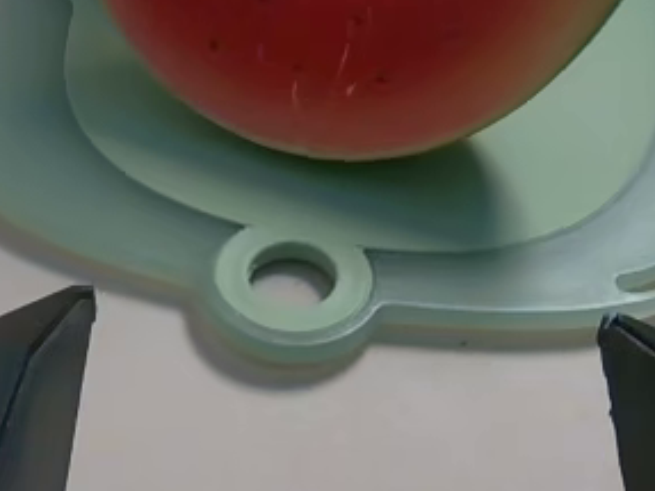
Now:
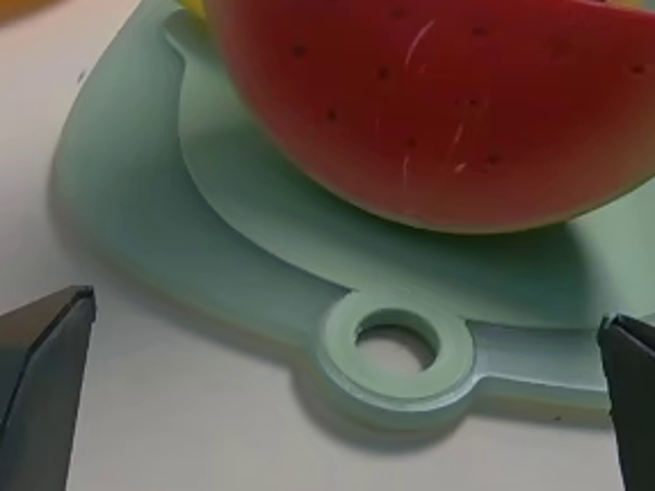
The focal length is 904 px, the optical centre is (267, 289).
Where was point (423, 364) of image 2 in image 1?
[321, 296]
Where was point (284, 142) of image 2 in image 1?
[169, 78]
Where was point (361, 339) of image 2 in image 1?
[256, 275]
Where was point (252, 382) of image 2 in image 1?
[144, 328]
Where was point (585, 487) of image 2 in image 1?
[491, 411]
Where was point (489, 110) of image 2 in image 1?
[373, 27]
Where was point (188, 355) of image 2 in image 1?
hidden
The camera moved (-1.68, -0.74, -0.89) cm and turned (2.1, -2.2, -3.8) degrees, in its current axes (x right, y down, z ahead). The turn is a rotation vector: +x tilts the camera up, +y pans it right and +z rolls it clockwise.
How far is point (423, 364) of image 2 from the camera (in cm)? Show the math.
In image 1: (321, 296)
Lens distortion: small
Without the rotation = (321, 296) rotated by (-2.1, 2.2, 3.8) degrees = (354, 334)
Shift in x = 354 − 423 = -69 px
Pixels from centre = 354 − 267 = 87 px
Depth = (focal length × move right − pixels from centre × move ahead) ÷ shift = (904 × (-1.68) − 87 × (-0.89)) ÷ (-69) = (-1518.72 − (-77.43)) ÷ (-69) = -1441.29 ÷ (-69) = 20.9 cm
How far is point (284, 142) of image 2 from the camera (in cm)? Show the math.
In image 1: (169, 78)
Lens distortion: small
Without the rotation = (169, 78) rotated by (-2.1, 2.2, 3.8) degrees = (218, 108)
Shift in x = 218 − 284 = -66 px
Pixels from centre = 218 − 267 = -49 px
Depth = (focal length × move right − pixels from centre × move ahead) ÷ shift = (904 × (-1.68) − (-49) × (-0.89)) ÷ (-66) = (-1518.72 − 43.61) ÷ (-66) = -1562.33 ÷ (-66) = 23.7 cm
